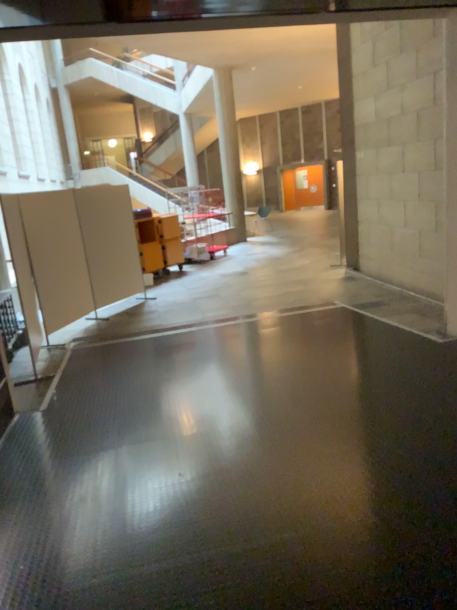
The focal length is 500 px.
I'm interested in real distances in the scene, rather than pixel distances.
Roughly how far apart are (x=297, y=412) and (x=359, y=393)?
1.71 ft

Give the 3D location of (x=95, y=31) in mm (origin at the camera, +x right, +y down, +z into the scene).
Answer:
(-984, -1993, 3656)

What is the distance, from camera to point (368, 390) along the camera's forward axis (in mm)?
3600

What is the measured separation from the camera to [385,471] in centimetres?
256

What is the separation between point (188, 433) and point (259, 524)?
1125 millimetres

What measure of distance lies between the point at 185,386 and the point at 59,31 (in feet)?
9.42

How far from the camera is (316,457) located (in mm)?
2793

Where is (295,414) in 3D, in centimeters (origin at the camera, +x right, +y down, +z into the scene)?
(44, 75, 338)

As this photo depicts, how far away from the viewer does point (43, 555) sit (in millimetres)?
2232

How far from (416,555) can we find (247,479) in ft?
3.09

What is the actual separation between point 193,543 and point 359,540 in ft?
2.33

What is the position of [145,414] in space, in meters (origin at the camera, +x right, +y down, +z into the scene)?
(-0.63, 0.83, 3.70)

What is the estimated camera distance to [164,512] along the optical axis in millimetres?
2443

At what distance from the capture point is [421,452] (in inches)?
106

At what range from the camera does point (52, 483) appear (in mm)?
2850

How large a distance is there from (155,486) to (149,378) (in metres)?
1.82

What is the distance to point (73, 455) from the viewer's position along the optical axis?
3170mm

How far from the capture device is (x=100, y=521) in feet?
8.00
